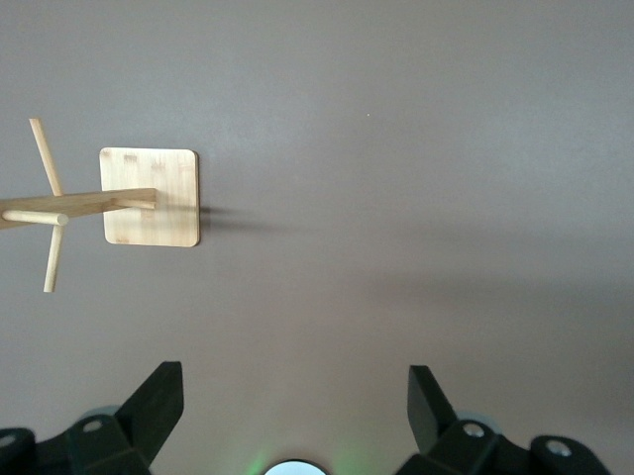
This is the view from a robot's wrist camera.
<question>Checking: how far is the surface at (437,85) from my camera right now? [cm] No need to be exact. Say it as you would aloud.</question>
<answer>Fifty-nine centimetres.</answer>
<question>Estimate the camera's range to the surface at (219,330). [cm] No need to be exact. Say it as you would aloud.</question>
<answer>Sixty-eight centimetres.</answer>
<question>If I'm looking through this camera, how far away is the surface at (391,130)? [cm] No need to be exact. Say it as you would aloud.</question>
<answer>Sixty-one centimetres.</answer>
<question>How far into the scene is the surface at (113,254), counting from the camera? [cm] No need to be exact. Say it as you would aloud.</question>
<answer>Sixty-seven centimetres.</answer>
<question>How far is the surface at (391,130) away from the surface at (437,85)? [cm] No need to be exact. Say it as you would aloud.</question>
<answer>Ten centimetres.</answer>
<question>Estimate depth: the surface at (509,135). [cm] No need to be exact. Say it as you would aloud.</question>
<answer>Sixty centimetres.</answer>
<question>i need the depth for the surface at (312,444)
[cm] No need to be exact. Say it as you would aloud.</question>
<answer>Seventy-one centimetres.</answer>
